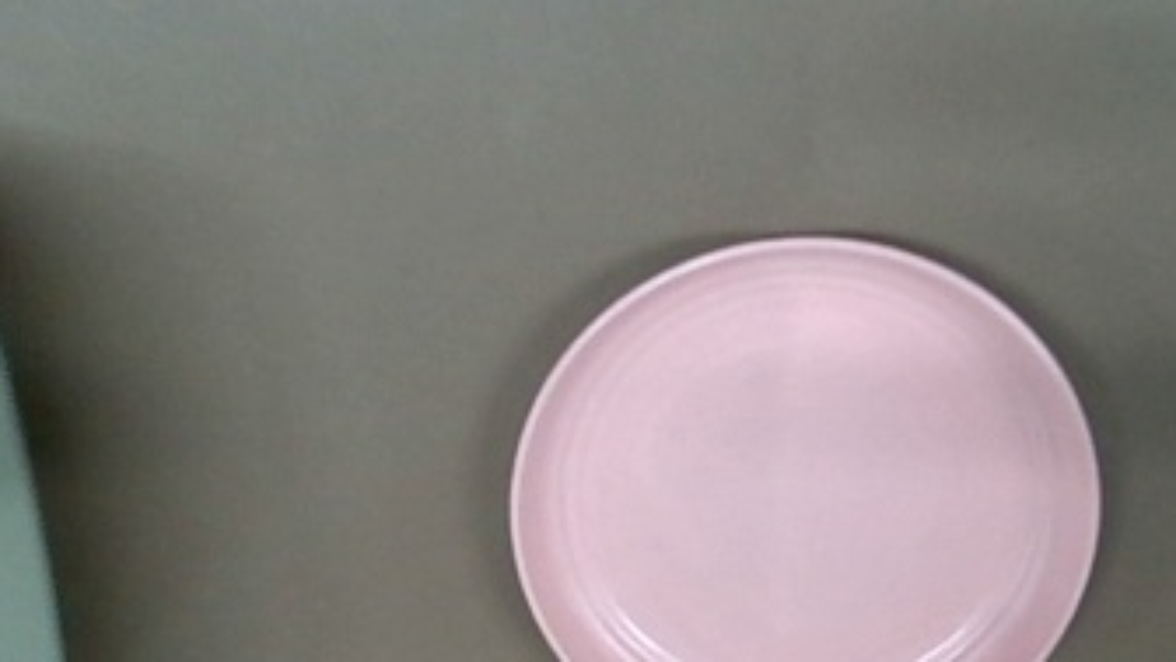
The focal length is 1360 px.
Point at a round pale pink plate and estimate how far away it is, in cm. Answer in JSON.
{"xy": [806, 467], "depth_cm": 47.2}
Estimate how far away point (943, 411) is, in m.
0.462
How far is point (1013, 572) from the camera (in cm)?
47.8
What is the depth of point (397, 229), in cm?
45.0
